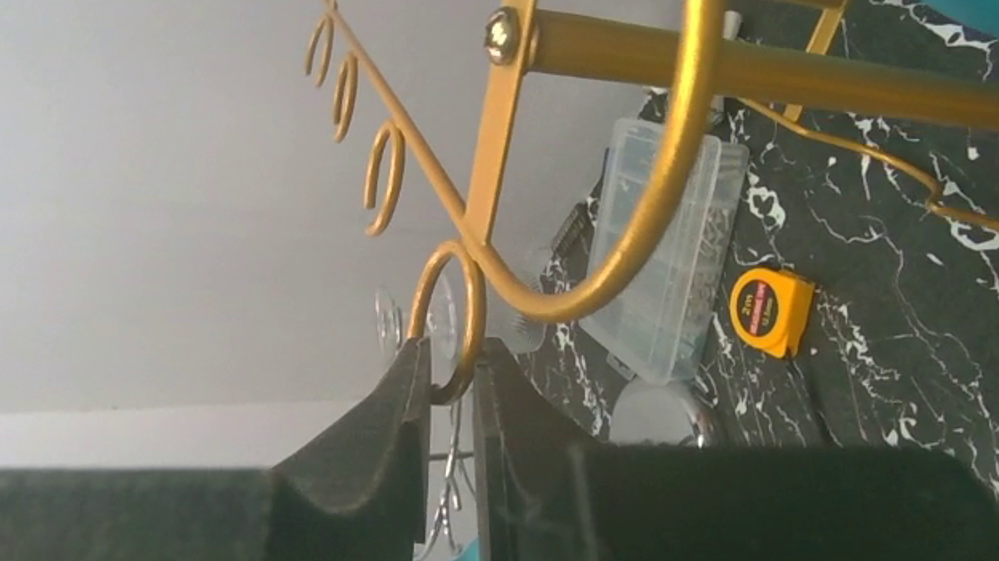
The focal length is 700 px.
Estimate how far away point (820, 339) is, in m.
0.46
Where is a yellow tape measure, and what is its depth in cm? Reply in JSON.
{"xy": [771, 294], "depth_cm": 47.2}
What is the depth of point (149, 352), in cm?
85.2
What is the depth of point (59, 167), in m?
0.60
